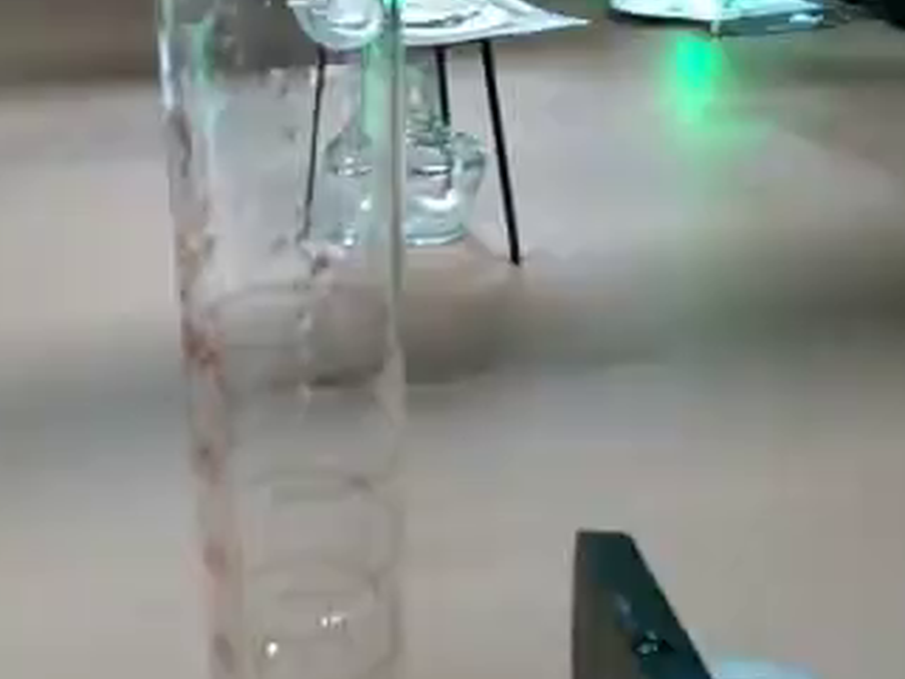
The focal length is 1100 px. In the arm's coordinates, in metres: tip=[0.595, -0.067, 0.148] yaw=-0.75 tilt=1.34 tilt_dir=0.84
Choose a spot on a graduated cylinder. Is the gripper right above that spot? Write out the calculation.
Graduated cylinder: pixel (283, 347)
Going straight down, the gripper lands at: (262, 547)
Offset right in the picture ≈ 0.006 m
Offset up in the picture ≈ -0.008 m (measured in the arm's xy plane; from this camera angle, the point appears above the landing spot)
Picture right, in the arm's axes = (cos(yaw), sin(yaw)) = (cos(-0.75), sin(-0.75)) = (0.732, -0.682)
Picture up, in the arm's axes = (-sin(yaw), cos(yaw)) = (0.682, 0.732)
Move = offset right * picture right + offset up * picture up = 0.006 * (0.732, -0.682) + (-0.008) * (0.682, 0.732) = (-0.001, -0.010) m
Goal = tip + move = (0.595, -0.067) + (-0.001, -0.010) = (0.594, -0.077) m
Length of the move = sqrt((-0.001)^2 + (-0.010)^2) = 0.010 m
Lined up (within 0.02 m)? 0.010 < 0.02, so yes
